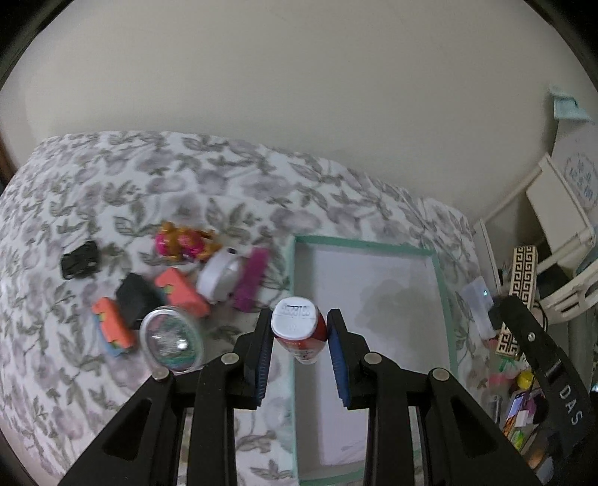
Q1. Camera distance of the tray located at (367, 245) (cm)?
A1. 29.9 cm

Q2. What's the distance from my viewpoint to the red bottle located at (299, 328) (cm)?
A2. 9.5 cm

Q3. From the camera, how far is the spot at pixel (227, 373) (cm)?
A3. 7.1 cm

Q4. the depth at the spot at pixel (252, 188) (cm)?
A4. 33.2 cm

